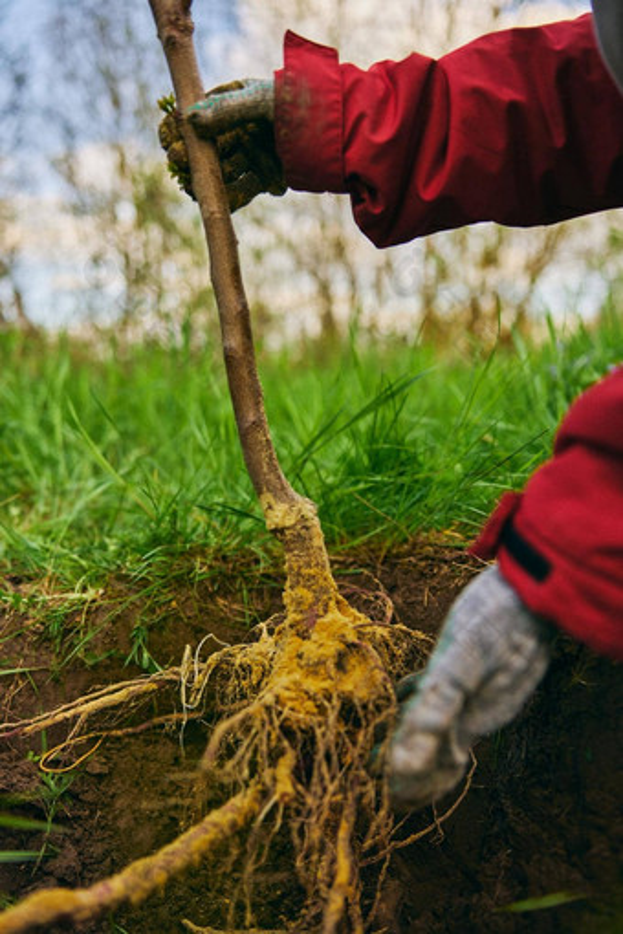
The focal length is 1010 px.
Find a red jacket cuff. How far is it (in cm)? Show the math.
Position in the image: (310, 116)
Edge pixels: (301, 37), (316, 191)
Apparent size = sqrt((316 - 301)**2 + (191 - 37)**2) = 155 px
Physical size ~ 12.4 cm
Distance from the camera = focal length * physical size / apparent size = 1010 * 12.4 / 155 = 80.8 cm
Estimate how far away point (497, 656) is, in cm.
66.6
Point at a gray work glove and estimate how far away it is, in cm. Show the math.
Position in the image: (466, 689)
Edge pixels: (398, 808), (517, 597)
Apparent size = sqrt((517 - 398)**2 + (808 - 597)**2) = 242 px
Physical size ~ 16.1 cm
Distance from the camera = focal length * physical size / apparent size = 1010 * 16.1 / 242 = 67.2 cm
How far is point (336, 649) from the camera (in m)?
0.83
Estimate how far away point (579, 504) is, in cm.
64.3
